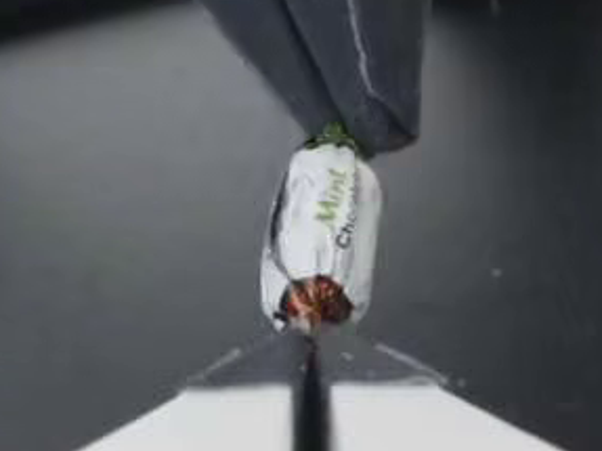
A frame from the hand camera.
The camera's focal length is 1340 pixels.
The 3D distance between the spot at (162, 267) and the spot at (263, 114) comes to 82 millimetres.
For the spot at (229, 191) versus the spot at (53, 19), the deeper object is the spot at (53, 19).
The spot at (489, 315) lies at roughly 410 millimetres from the camera.
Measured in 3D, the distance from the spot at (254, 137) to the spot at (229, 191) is 30 millimetres.
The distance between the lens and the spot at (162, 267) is 475 millimetres.
